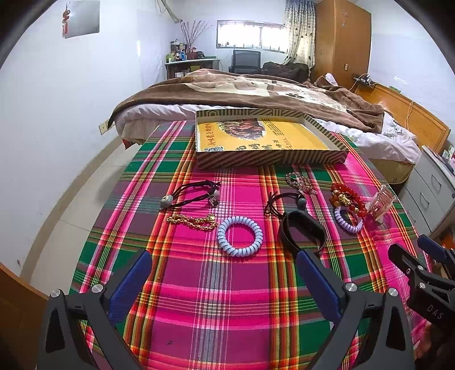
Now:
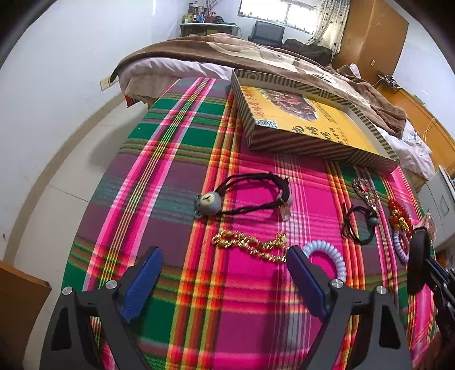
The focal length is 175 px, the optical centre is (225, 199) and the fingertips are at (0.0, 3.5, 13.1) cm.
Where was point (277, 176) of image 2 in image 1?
[211, 182]
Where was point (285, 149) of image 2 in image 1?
[223, 164]
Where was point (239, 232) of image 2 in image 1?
[183, 215]
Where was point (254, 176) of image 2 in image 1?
[196, 184]
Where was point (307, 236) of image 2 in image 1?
[231, 215]
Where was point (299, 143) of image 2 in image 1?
[231, 158]
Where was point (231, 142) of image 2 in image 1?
[187, 166]
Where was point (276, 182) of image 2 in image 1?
[211, 186]
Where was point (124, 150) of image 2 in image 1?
[121, 179]
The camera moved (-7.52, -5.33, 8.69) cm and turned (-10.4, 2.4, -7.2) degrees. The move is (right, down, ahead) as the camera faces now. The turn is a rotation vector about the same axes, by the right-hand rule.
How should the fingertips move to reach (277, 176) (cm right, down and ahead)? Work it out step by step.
In image 1: (211, 182)
Lens distortion: small
With the camera's turn undone = (211, 182) rotated by (10.4, -2.4, 7.2) degrees = (207, 147)
Shift in x = 207 - 277 = -70 px
Pixels from centre = 207 - 225 = -18 px
Depth = (focal length * move right - pixels from centre * move ahead) / shift = (175 * (-7.52) - (-18) * 8.69) / (-70) = (-1316 - (-156.42)) / (-70) = -1159.58 / (-70) = 16.6 cm
Right of the camera ~ 5.1 cm
Down from the camera ~ -2.2 cm
Offset = (right, down, depth) - fingertips = (5.1, -2.2, 16.6) - (0.0, 3.5, 13.1) = (5.1, -5.7, 3.5) cm
Between the fingers? no
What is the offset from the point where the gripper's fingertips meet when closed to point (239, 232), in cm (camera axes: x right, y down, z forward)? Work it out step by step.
In image 1: (183, 215)
Lens distortion: small
With the camera's turn undone = (183, 215) rotated by (10.4, -2.4, 7.2) degrees = (175, 177)
Shift in x = 175 - 239 = -64 px
Pixels from centre = 175 - 225 = -50 px
Depth = (focal length * move right - pixels from centre * move ahead) / shift = (175 * (-7.52) - (-50) * 8.69) / (-64) = (-1316 - (-434.5)) / (-64) = -881.5 / (-64) = 13.8 cm
Right of the camera = (x - centre x) * depth / focal length = (239 - 225) * 13.8 / 175 = 1.1 cm
Down from the camera = (y - centre y) * depth / focal length = (232 - 199) * 13.8 / 175 = 2.6 cm
Offset = (right, down, depth) - fingertips = (1.1, 2.6, 13.8) - (0.0, 3.5, 13.1) = (1.1, -0.9, 0.7) cm
Between the fingers? maybe
